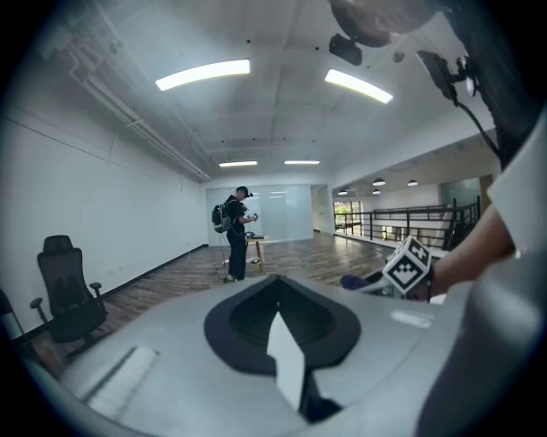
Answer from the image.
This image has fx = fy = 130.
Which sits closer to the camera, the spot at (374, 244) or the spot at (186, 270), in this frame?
the spot at (186, 270)
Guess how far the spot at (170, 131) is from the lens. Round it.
231 cm
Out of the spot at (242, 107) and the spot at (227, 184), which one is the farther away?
the spot at (227, 184)
